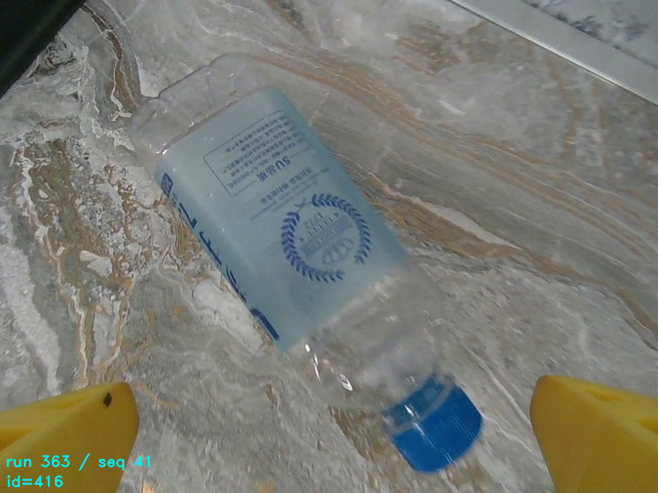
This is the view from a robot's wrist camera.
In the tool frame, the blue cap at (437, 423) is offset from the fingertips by 1.4 inches right, 1.6 inches down and 1.1 inches forward.
